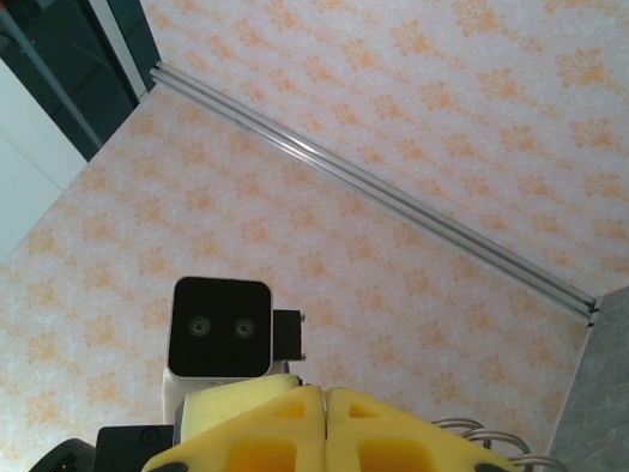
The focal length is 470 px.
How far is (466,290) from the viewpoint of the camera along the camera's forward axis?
0.854 meters

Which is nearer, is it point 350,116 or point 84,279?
point 350,116

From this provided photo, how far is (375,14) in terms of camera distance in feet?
1.859

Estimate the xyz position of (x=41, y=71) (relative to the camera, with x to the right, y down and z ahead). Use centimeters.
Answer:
(-131.8, -79.6, 228.7)

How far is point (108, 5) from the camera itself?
7.309 feet

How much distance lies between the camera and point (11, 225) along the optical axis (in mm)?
2497

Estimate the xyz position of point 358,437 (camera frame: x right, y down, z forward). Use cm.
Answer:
(0.7, 3.0, 7.0)

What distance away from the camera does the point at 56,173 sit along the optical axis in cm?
254.6

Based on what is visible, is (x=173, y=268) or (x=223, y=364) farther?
(x=173, y=268)

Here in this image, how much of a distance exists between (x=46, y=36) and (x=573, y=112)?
2.584 meters

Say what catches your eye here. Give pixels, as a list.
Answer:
- coils [506, 445]

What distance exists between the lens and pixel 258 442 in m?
0.071

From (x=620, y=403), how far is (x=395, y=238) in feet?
1.419

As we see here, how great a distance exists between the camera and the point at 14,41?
6.954 ft

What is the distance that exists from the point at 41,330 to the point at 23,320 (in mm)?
35

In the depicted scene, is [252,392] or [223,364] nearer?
[252,392]

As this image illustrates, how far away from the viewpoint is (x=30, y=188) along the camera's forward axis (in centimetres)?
245.1

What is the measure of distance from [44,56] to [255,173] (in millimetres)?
2099
